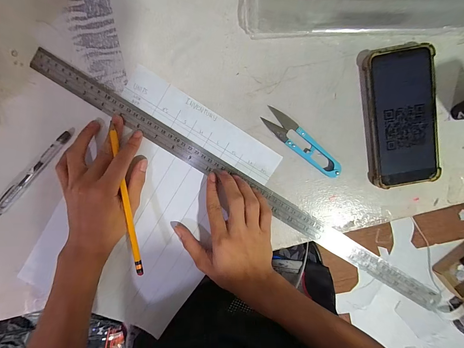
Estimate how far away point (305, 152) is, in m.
0.28
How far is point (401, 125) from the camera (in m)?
0.27
